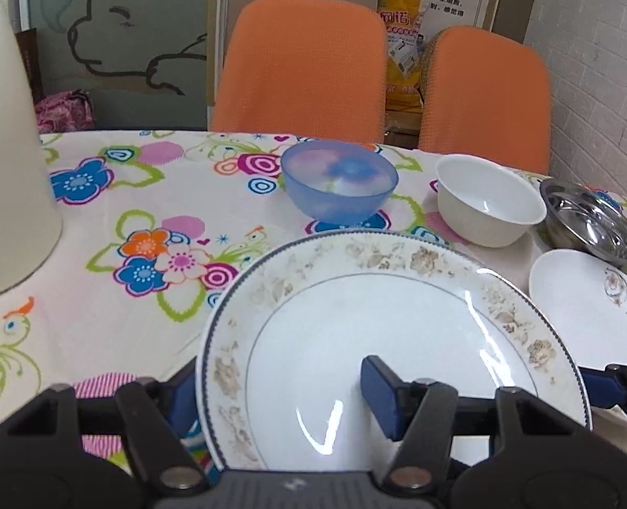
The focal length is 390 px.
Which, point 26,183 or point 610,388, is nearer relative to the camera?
point 610,388

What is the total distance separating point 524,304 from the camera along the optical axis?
18.3cm

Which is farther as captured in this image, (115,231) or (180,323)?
(115,231)

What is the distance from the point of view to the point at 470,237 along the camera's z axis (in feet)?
1.104

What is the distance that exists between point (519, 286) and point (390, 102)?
1.019 meters

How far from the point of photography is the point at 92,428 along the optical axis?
83 mm

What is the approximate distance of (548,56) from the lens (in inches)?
40.03

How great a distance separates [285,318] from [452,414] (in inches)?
3.90

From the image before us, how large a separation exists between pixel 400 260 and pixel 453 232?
0.179m

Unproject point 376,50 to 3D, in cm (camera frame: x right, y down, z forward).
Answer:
(14.0, -44.5, 76.7)

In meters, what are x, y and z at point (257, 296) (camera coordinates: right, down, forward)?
(-0.024, 0.018, 0.165)

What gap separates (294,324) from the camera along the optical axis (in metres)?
0.171

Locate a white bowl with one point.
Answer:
[489,203]

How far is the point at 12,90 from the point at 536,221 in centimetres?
42.2

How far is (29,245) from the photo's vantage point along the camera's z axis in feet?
0.792

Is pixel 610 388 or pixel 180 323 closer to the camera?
pixel 610 388

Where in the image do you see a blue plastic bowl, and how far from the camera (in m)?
(339, 182), 0.383 m

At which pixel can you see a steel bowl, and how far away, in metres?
[591, 224], 0.373 metres

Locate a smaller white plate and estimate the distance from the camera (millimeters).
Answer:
(597, 308), 301 millimeters

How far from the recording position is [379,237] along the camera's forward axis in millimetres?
201

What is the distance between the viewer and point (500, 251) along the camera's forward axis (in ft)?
1.135
